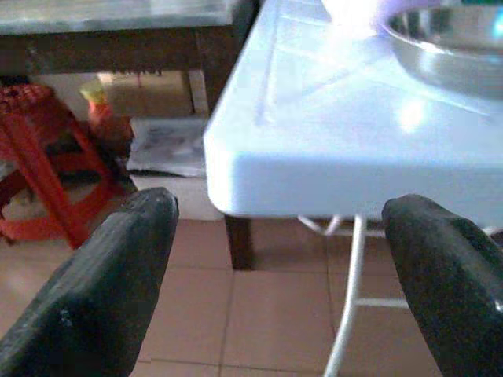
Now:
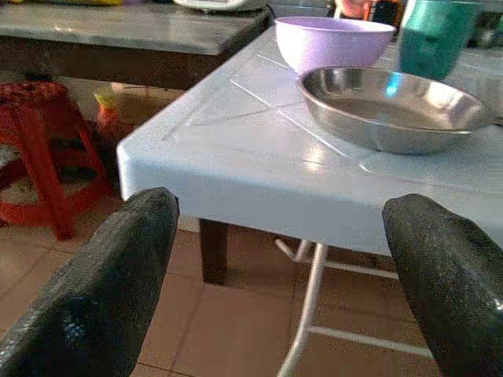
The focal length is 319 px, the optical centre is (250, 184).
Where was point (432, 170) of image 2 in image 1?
out of view
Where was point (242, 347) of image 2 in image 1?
[287, 330]
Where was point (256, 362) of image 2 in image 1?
[304, 342]
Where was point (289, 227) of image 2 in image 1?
hidden
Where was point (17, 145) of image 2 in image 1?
[11, 157]
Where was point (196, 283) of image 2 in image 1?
[225, 272]
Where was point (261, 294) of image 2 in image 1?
[294, 274]
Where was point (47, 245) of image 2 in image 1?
[62, 256]
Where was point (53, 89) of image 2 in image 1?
[37, 91]
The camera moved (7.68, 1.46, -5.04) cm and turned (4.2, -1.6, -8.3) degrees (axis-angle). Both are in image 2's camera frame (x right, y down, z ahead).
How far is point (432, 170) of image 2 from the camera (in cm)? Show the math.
In image 1: out of view, so can't triangulate
Depth ≈ 21.8 cm
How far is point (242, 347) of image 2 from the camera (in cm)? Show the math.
In image 1: (287, 330)
Lens distortion: small
Without the rotation = (287, 330) rotated by (-4.2, 1.6, 8.3) degrees = (273, 364)
Disparity in x = 273 - 242 = 31 px
Pixels from centre = 273 - 250 = 23 px
Depth = (focal length · move right - pixels from centre · move ahead) / disparity = (319 · 7.68 - 23 · (-5.04)) / 31 = (2449.92 - (-115.92)) / 31 = 2565.84 / 31 = 82.8 cm
